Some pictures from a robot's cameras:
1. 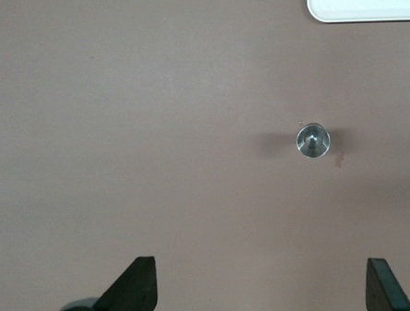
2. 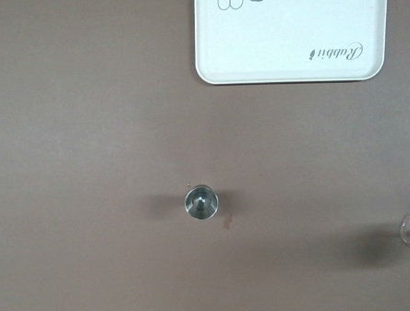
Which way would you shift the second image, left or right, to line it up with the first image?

Right

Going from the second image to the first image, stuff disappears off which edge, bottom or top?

Top

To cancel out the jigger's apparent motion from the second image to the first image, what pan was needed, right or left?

Right

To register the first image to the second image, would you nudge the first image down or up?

Down

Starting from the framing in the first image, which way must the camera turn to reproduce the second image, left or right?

Right

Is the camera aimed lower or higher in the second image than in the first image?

Higher

